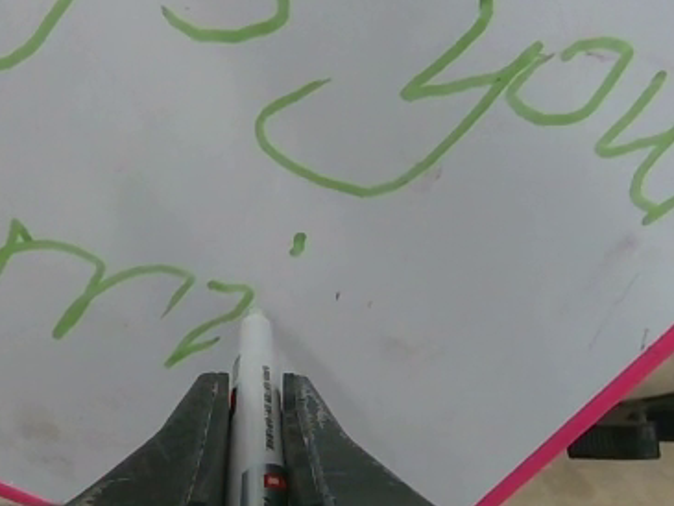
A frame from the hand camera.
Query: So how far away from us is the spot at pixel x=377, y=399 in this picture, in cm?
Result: 21.4 centimeters
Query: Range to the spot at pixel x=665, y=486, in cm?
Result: 30.2 centimeters
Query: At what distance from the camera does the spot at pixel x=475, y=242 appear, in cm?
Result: 18.8 centimeters
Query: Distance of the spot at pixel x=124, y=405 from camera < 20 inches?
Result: yes
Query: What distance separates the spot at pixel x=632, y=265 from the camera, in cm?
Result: 19.1 centimeters
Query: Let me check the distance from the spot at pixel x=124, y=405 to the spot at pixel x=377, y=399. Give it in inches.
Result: 3.0 inches
